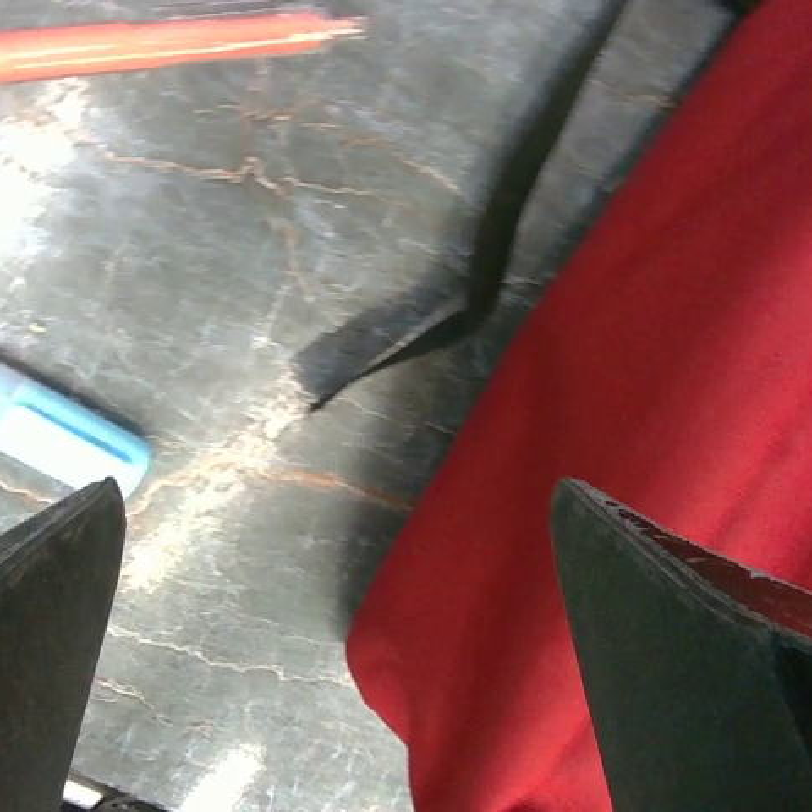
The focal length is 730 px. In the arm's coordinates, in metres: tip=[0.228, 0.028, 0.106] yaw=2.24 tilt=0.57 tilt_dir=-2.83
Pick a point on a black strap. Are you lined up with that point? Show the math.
Black strap: pixel (462, 317)
Going straight down, the gripper lands at: (271, 364)
Error right in the image ≈ 0.066 m
Error up in the image ≈ 0.012 m
Image right, in the arm's axes = (cos(yaw), sin(yaw)) = (cos(2.24), sin(2.24)) = (-0.620, 0.784)
Image up, in the arm's axes = (-sin(yaw), cos(yaw)) = (-0.784, -0.620)
Move = error right × image right + error up × image up = 0.066 × (-0.620, 0.784) + 0.012 × (-0.784, -0.620) = (-0.050, 0.044) m
Target = tip + move = (0.228, 0.028) + (-0.050, 0.044) = (0.178, 0.072) m
Distance to move = √((-0.050)² + 0.044²) = 0.067 m
Lined up (within 0.02 m)? 0.067 ≥ 0.02, so no
